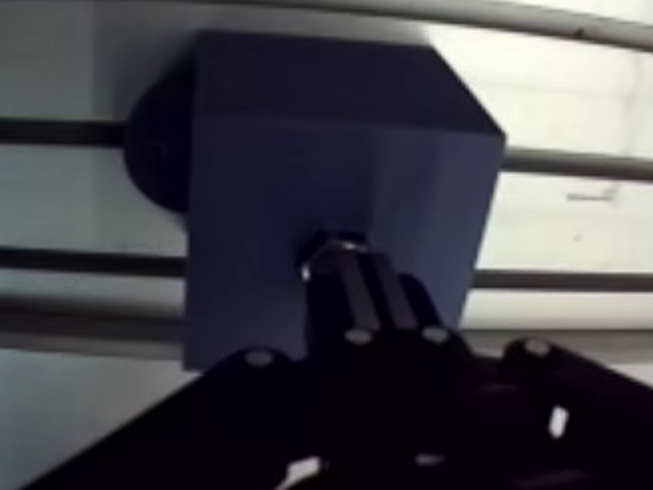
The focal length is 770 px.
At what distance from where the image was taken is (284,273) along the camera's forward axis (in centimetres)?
19.0

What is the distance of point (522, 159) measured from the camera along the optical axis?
268mm

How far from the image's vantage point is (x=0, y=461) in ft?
0.969

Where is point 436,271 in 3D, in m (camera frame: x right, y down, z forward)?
(0.028, 0.007, 0.195)

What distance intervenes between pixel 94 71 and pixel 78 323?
0.099 m

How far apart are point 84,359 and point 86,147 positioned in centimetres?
8.1

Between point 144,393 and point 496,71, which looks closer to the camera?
point 496,71

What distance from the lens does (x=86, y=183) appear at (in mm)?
246

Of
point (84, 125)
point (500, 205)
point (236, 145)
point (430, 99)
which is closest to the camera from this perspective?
point (236, 145)

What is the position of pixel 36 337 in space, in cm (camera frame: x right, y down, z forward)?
(-10.6, 3.5, 26.9)

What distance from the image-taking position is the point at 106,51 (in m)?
0.224

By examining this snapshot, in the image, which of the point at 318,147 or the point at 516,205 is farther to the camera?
the point at 516,205

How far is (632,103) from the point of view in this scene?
0.839 feet

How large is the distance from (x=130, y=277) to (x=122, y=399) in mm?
50

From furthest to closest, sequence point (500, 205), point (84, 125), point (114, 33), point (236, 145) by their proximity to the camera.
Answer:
point (500, 205), point (84, 125), point (114, 33), point (236, 145)

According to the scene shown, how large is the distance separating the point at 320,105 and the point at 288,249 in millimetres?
35

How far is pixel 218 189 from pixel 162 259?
0.339 feet

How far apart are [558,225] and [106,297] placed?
0.554ft

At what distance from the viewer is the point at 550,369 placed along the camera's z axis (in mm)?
131

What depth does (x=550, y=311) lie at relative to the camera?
30.1 cm

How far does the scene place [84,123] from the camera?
0.793 feet

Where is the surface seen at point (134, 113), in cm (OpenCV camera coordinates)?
(-5.9, -4.1, 23.0)

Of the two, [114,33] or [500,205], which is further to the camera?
[500,205]
